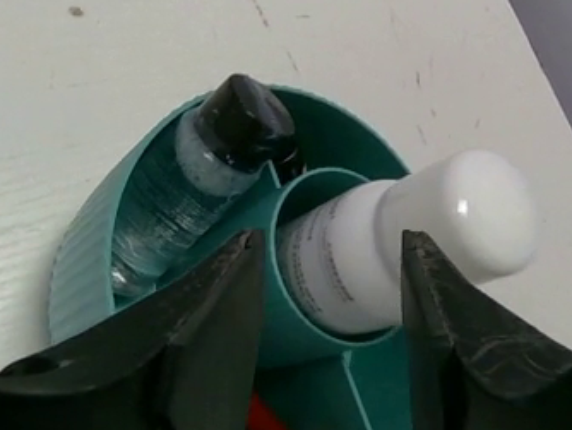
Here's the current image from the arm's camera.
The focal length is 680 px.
the white bottle near column 458, row 209 offset from fingertips along pointing direction: 18mm
end effector lateral offset to the red stick near column 271, row 429: 23mm left
left or right from the gripper to the white bottle near column 458, row 209: Right
the red stick near column 271, row 429 distance from lens: 225mm
